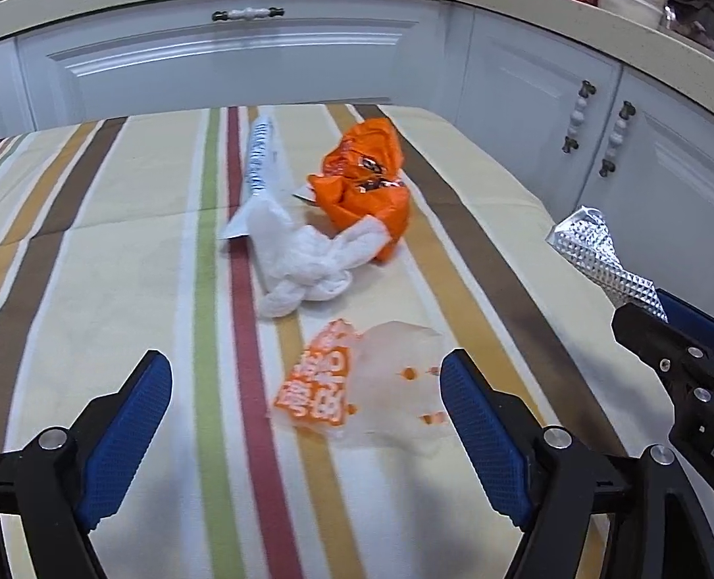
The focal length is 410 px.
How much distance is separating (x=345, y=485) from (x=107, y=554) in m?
0.096

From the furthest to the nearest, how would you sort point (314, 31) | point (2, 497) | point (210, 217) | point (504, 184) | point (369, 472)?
point (314, 31) > point (504, 184) > point (210, 217) > point (369, 472) > point (2, 497)

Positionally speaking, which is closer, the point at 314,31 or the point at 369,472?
the point at 369,472

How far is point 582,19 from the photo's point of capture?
412mm

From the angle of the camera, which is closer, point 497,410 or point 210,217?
point 497,410

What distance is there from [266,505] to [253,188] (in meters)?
0.173

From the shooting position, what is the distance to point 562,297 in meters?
0.231

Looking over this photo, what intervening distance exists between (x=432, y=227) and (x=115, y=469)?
9.30 inches

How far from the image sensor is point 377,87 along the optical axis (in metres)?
0.726

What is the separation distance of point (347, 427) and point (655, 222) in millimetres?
531

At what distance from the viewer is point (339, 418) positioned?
0.156 metres

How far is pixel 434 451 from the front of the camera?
0.518 feet

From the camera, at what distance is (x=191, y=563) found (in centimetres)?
11.3

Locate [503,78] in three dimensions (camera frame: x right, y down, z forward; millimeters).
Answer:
(273, -367, 625)

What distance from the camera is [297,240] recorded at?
0.617 feet

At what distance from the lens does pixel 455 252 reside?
0.251 metres

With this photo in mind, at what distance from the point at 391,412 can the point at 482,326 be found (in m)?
0.075

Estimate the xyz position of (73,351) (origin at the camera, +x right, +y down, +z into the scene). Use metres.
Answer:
(-0.138, 0.034, 0.164)

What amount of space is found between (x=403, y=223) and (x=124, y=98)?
1.860ft

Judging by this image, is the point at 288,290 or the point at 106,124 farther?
the point at 106,124

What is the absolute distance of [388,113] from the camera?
1.374ft

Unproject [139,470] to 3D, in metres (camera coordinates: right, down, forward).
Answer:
(-0.083, 0.075, 0.133)

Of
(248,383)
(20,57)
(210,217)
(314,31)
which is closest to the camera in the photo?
(248,383)
